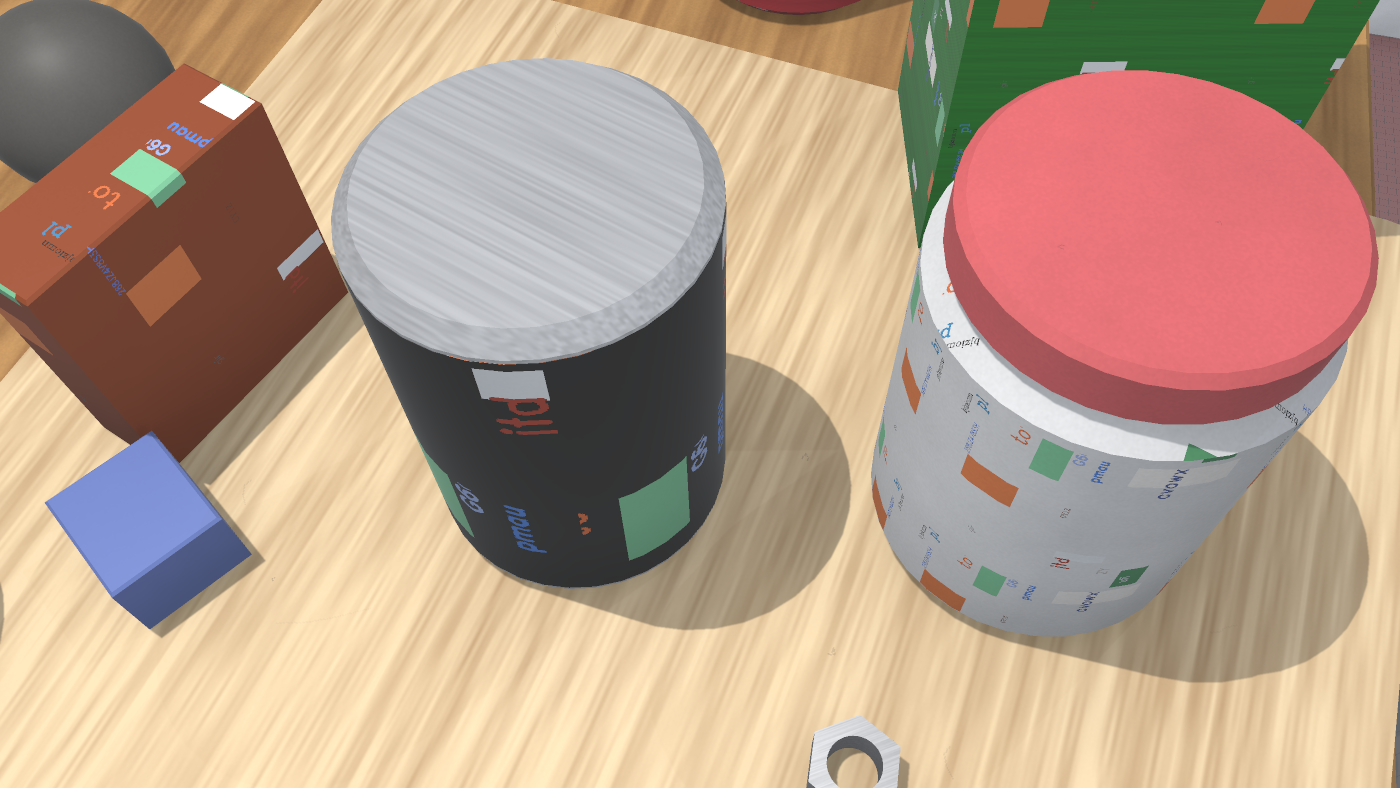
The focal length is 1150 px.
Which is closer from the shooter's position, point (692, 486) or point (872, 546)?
point (692, 486)

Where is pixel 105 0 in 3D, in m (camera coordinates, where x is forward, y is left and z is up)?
(0.409, 0.211, 0.139)

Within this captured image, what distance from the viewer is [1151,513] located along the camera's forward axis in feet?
0.713

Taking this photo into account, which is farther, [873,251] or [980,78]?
[873,251]

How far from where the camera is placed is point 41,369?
1.070 feet

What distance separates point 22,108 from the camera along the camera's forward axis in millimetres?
316

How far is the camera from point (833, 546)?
29.4 centimetres

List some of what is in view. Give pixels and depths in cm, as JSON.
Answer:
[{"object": "box", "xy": [167, 262], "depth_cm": 27.2}, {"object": "jar", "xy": [1110, 342], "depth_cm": 18.9}]

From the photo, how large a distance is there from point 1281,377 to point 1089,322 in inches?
1.24

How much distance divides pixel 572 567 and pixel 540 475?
4.7 centimetres

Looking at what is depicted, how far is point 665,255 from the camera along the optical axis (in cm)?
20.4

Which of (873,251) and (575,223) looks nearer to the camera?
(575,223)

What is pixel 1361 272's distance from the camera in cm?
19.5

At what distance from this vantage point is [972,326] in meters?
0.210

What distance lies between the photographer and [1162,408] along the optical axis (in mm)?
192

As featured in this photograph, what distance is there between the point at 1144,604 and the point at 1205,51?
5.28 inches

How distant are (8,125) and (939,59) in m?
0.256

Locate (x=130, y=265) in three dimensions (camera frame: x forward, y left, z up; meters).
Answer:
(0.263, 0.130, 0.029)
